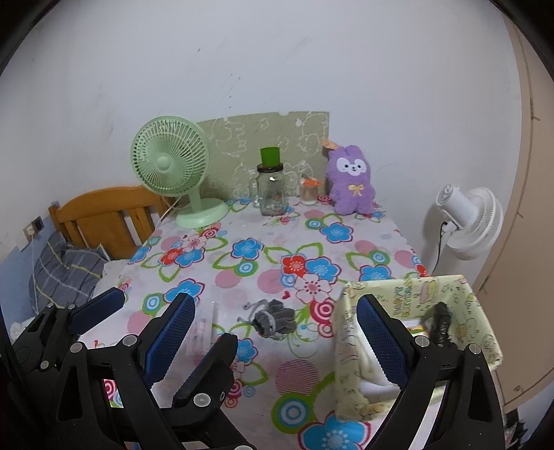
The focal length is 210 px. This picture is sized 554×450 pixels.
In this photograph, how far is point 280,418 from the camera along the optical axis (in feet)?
0.616

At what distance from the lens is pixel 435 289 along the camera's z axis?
227 mm

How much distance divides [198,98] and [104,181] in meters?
0.551

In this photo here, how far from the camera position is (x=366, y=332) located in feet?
0.317

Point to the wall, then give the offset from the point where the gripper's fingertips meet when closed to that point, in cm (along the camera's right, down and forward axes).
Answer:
(398, 144), offset (41.5, -35.1, 45.7)

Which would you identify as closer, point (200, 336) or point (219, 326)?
point (200, 336)

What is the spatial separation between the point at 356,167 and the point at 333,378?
533mm

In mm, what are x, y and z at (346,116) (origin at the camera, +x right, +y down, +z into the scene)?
(219, -375, 558)

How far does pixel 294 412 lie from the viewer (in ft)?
0.635

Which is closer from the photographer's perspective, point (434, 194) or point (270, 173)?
point (270, 173)

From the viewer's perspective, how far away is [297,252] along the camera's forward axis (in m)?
0.455

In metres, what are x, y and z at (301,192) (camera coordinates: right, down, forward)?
(0.079, -0.137, 0.635)

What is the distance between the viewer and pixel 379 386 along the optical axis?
0.162m

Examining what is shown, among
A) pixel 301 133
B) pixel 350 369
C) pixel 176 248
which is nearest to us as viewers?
pixel 350 369

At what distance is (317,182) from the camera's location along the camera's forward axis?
58.3 cm

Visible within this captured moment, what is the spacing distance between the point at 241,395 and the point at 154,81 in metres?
0.852

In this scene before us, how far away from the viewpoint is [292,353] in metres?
0.266

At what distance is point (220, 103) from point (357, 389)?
2.367 feet
